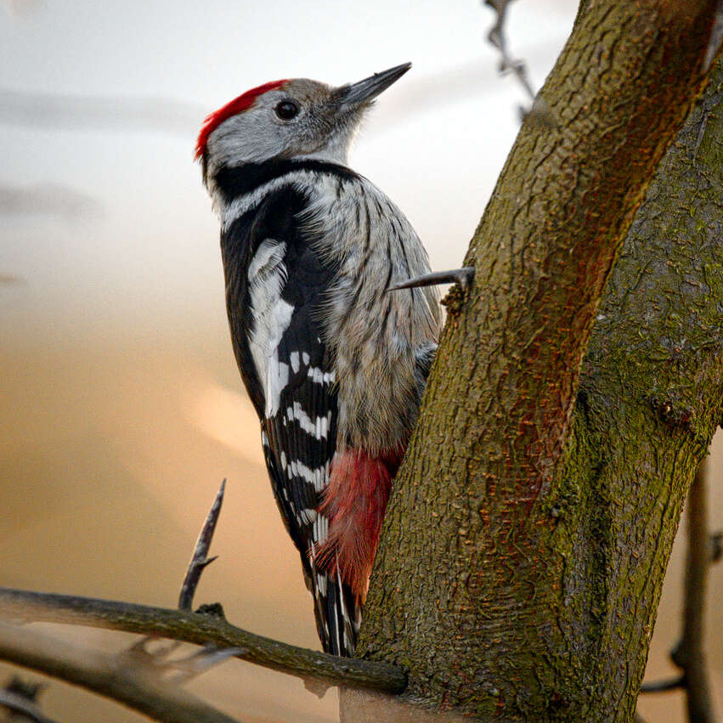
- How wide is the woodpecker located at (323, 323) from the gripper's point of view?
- 6.5 centimeters.
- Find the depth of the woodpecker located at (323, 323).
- 45.8 centimeters.
